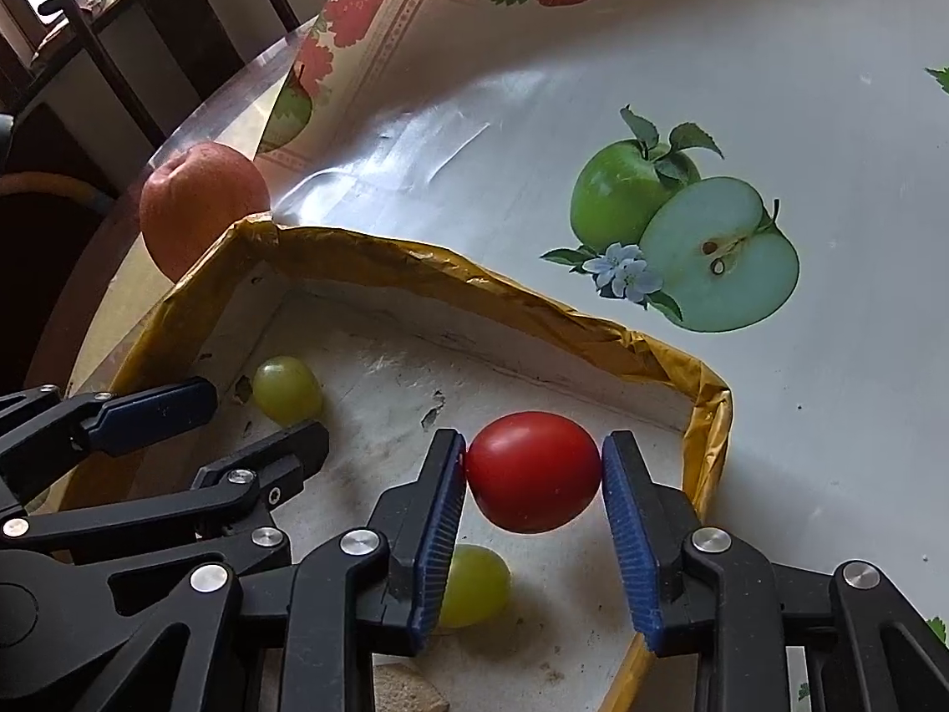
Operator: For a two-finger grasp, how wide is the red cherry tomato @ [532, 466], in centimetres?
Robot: It measures about 3.1 cm.
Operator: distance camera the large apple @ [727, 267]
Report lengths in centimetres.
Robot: The large apple @ [727, 267] sits about 17.0 cm away.
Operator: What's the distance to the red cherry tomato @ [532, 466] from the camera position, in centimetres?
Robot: 10.9 cm, roughly.
